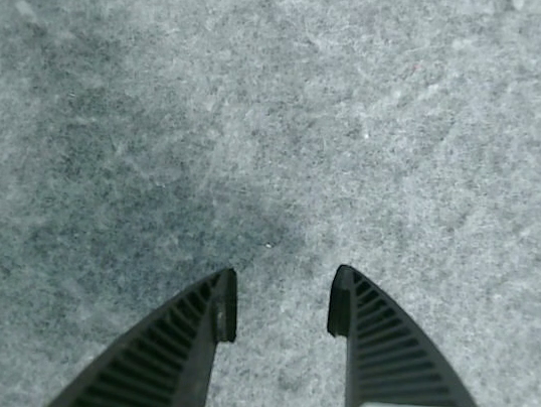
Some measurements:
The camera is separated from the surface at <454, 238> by 14.7 centimetres.
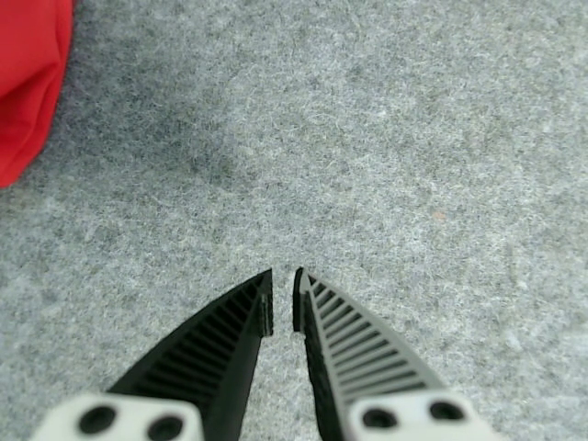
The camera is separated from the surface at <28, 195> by 16.5 centimetres.
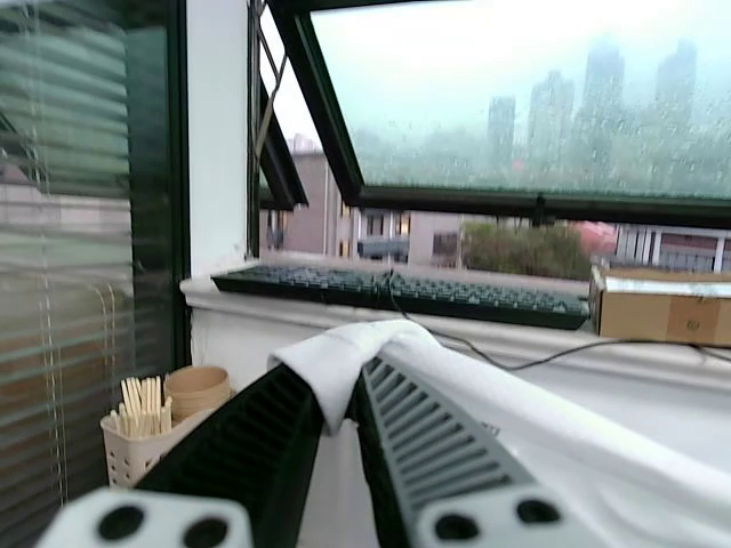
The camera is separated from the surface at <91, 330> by 70.9 centimetres.
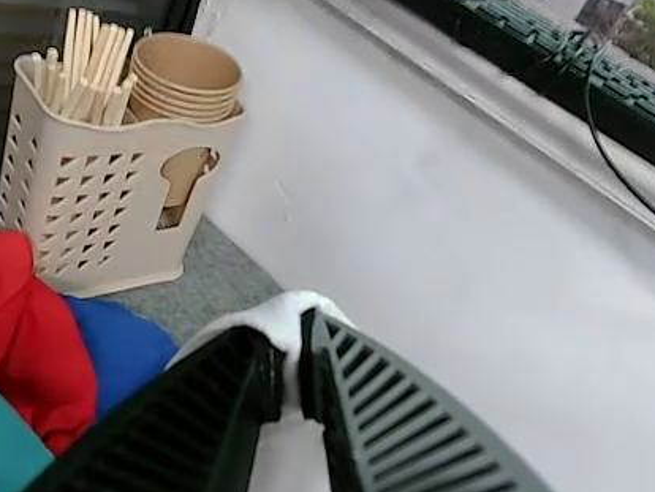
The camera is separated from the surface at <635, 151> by 44.0 centimetres.
